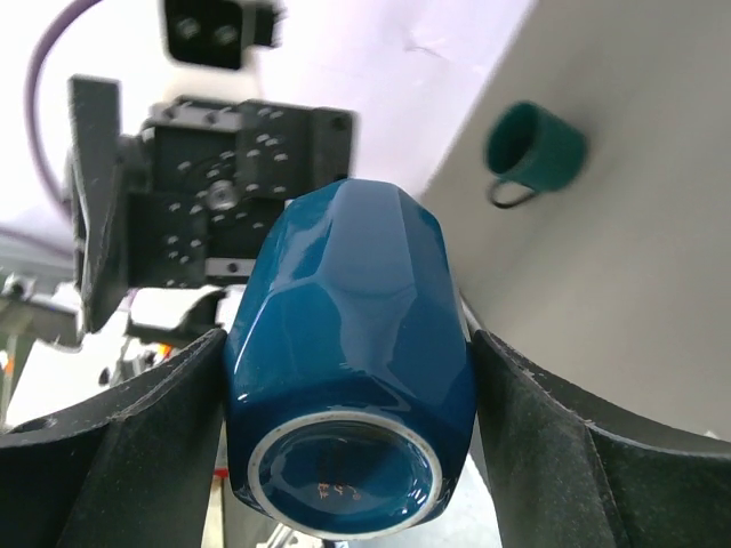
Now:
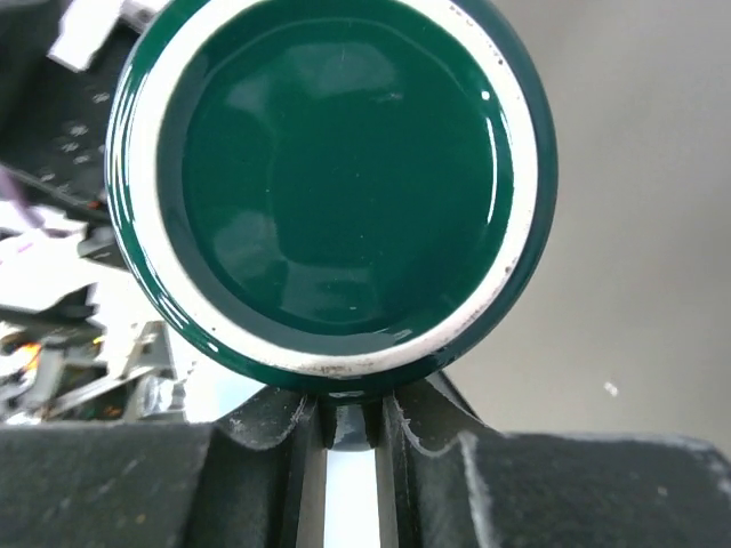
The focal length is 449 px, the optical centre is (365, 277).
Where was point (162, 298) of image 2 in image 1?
moved
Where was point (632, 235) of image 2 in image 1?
out of view
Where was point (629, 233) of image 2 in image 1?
out of view
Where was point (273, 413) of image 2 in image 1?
on the gripper
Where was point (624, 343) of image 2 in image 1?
[727, 392]
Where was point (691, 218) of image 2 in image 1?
out of view
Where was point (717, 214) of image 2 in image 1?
out of view
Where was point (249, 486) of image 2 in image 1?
on the gripper
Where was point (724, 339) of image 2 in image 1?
out of view
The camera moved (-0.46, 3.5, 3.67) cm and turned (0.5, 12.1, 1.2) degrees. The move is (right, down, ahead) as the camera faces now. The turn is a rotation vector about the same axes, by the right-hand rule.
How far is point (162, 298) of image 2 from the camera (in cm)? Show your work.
Same point in image 1: it moved, so can't triangulate
Depth by eye ≈ 8.4 cm
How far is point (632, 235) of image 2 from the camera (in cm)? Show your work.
Same point in image 1: out of view, so can't triangulate
Depth by eye ≈ 38.1 cm
